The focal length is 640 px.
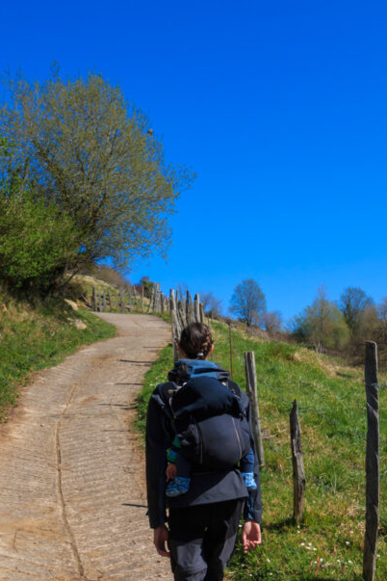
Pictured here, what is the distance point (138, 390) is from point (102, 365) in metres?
3.64

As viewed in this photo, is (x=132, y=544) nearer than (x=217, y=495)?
No

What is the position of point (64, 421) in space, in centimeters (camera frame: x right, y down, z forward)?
(-241, 247, 1182)

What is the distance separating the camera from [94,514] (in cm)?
744

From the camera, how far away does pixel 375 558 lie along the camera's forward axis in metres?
5.07

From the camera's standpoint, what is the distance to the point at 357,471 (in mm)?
8137

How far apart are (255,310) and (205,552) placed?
4771 cm

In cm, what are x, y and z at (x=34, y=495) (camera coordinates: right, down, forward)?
(-203, 261, 794)

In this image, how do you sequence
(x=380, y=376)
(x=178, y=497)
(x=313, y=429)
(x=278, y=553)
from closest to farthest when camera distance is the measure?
(x=178, y=497), (x=278, y=553), (x=313, y=429), (x=380, y=376)

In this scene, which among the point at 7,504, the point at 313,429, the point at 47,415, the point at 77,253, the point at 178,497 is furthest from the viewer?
the point at 77,253

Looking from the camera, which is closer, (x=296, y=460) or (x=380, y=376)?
(x=296, y=460)

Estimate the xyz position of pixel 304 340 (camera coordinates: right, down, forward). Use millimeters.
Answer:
(8036, 3676, 46066)

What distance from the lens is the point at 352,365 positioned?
1153 inches

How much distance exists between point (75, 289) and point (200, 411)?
102 feet

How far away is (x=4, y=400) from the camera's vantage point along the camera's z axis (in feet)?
39.4

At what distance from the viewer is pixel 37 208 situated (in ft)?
61.2

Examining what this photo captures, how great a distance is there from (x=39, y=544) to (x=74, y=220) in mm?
19943

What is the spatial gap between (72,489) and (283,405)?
14.3 ft

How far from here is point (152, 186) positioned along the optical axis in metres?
26.2

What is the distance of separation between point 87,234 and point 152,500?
885 inches

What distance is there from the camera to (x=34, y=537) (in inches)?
260

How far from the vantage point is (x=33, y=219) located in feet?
57.4
